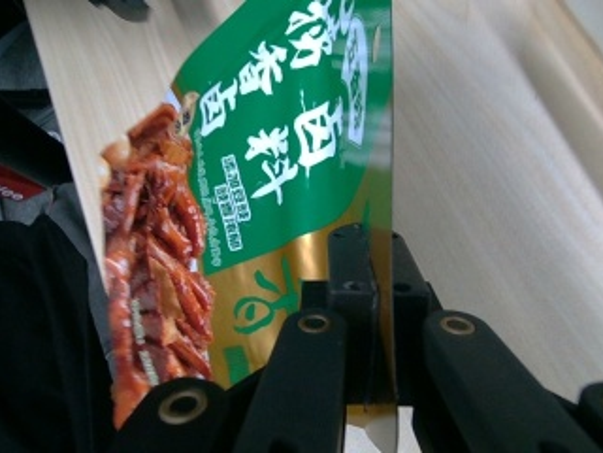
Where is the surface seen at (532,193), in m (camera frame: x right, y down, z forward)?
(0.098, -0.014, 0.169)

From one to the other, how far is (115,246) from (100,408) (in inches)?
5.41

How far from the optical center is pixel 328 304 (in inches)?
3.21

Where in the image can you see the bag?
(279, 150)

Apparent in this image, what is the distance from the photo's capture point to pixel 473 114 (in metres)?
0.184

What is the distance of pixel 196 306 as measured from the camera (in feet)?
0.640

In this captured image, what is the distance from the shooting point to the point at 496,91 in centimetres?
18.2

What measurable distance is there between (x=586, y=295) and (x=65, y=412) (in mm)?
322

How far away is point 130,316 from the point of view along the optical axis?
208 mm

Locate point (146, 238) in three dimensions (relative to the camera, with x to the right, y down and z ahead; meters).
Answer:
(-0.078, 0.006, 0.211)

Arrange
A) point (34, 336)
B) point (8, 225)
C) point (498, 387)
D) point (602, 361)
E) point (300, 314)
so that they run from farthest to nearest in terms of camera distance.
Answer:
point (8, 225) → point (34, 336) → point (602, 361) → point (300, 314) → point (498, 387)

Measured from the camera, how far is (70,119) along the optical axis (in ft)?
0.897

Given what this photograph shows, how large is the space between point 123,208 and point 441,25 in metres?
0.187

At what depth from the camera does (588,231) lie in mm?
159

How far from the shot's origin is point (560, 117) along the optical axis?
17.0cm

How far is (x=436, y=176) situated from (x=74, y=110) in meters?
0.235

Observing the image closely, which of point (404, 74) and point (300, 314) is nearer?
point (300, 314)

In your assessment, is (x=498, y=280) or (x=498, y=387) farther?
(x=498, y=280)
